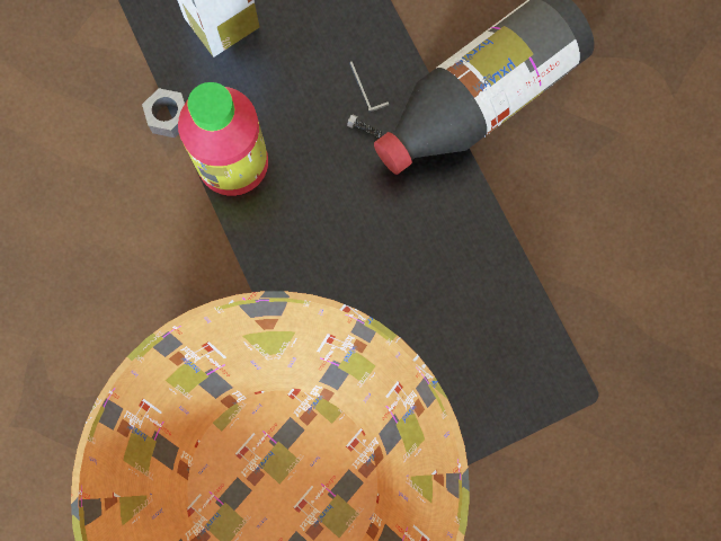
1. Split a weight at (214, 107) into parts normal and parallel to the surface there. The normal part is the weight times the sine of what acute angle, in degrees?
90
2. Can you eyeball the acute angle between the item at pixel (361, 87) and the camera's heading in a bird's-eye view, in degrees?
22
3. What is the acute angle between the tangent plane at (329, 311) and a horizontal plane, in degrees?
74
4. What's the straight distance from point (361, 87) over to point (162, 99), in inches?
6
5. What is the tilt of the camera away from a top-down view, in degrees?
13
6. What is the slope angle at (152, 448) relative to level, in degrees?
57
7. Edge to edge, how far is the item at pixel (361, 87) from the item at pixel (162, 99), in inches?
5
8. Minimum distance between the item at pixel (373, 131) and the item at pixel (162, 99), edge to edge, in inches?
5
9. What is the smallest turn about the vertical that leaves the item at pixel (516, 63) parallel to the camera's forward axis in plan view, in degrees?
51
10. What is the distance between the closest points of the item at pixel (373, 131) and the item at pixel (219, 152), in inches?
3
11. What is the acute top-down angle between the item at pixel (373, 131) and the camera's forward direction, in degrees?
63
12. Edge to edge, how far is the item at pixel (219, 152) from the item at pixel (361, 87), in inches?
3
